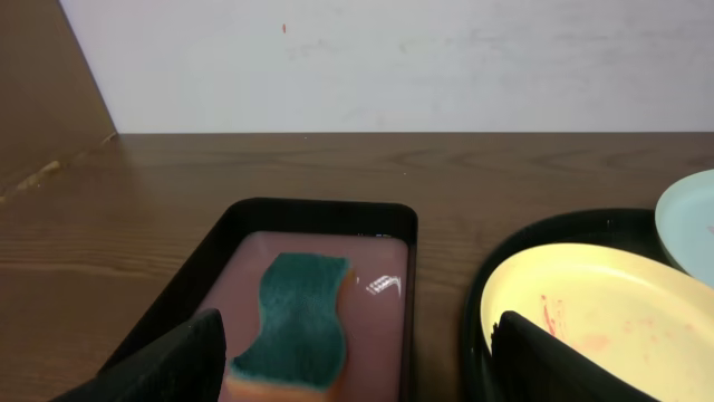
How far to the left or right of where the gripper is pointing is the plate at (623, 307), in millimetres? For the plate at (623, 307): 204mm to the right.
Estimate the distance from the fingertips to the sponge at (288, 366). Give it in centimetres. Estimated at 15.4cm.
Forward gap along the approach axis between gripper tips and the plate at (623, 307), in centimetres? 14.2cm more.
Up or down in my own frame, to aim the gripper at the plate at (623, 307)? Shift down.
